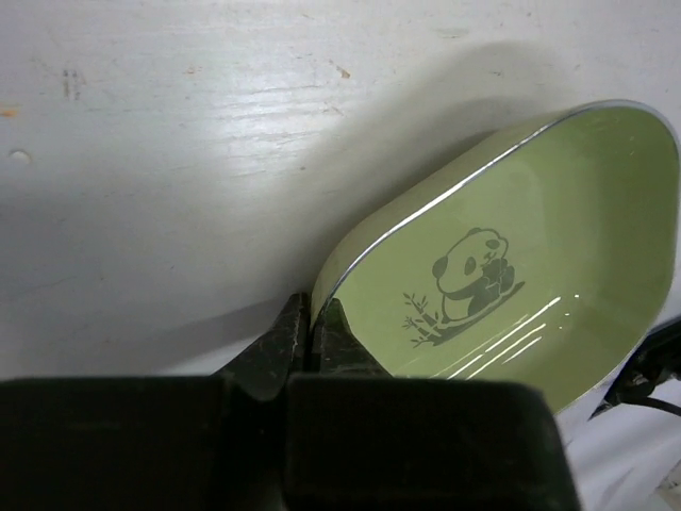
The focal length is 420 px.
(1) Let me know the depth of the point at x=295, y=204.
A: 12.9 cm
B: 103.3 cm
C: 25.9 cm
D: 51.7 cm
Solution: A
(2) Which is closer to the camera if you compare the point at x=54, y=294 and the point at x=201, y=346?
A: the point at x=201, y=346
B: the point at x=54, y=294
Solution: B
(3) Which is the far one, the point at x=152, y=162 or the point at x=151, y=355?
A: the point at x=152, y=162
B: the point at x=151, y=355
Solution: B
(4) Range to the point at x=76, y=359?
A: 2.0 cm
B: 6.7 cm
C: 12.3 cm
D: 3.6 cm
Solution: C
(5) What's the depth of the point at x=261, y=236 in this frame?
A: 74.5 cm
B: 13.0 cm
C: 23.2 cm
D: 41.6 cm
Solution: B
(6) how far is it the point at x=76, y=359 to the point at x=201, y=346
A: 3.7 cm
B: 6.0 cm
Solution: A
